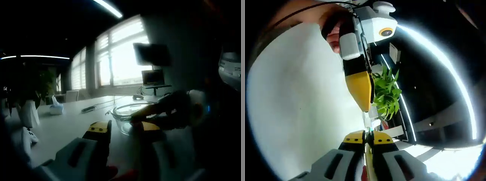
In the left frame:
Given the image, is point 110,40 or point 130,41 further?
point 110,40

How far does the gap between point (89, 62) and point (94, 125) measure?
2.922 metres

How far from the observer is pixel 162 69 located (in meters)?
1.240

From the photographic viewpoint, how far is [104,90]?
2.182m

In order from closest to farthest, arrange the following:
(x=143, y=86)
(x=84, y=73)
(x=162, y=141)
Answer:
(x=162, y=141) < (x=143, y=86) < (x=84, y=73)

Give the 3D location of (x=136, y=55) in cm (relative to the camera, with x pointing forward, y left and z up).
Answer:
(103.3, -19.4, 43.1)

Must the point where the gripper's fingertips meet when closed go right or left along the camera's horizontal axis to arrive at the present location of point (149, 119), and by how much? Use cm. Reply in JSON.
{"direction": "right", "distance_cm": 5.9}

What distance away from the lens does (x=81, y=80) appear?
313.6 centimetres

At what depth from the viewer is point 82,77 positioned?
310.0cm

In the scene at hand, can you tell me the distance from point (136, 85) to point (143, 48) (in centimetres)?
85.1

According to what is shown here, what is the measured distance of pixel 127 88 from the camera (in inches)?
69.22

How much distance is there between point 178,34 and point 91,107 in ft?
5.676

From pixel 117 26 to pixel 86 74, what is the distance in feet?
6.431

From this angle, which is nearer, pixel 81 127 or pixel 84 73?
pixel 81 127

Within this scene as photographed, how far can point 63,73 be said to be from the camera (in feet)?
14.650

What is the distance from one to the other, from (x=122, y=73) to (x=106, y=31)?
1633mm

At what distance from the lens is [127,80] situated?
73.61 inches

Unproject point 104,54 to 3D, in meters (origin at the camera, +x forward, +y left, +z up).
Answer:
(2.250, 0.569, 1.012)

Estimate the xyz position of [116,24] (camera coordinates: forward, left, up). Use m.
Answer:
(1.888, 0.202, 1.909)

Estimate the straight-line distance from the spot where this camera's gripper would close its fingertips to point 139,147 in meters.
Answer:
0.116

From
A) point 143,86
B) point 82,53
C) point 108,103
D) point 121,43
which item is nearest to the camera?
point 108,103

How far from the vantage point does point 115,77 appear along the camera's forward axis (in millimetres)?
2068

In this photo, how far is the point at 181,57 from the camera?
3.259 feet

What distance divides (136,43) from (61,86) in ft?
18.186

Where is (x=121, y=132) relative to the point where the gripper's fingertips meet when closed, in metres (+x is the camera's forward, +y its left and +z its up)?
(0.121, 0.001, -0.103)

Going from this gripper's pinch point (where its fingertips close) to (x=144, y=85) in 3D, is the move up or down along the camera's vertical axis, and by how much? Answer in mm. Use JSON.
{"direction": "up", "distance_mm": 74}

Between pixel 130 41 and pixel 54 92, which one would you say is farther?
pixel 54 92
